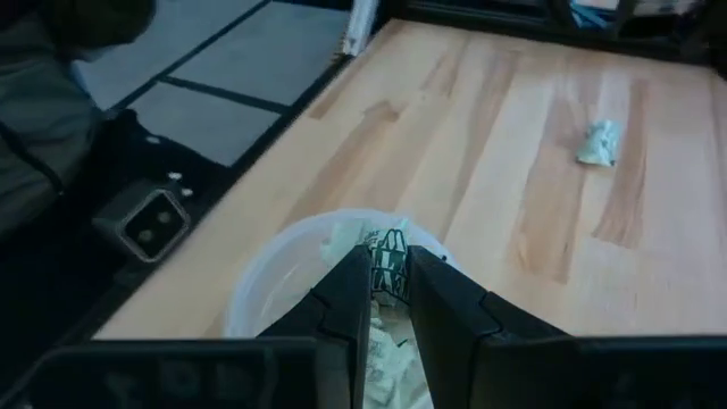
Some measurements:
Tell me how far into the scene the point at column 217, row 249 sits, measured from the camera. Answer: about 28.7 centimeters
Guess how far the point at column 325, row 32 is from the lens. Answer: about 52.6 centimeters
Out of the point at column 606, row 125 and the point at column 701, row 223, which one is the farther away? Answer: the point at column 606, row 125
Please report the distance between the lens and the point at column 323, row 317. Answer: about 6.5 centimeters
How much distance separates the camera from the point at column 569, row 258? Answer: about 26.2 centimeters
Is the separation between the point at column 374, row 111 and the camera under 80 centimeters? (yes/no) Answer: yes
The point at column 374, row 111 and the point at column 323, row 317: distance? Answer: about 34.2 centimeters
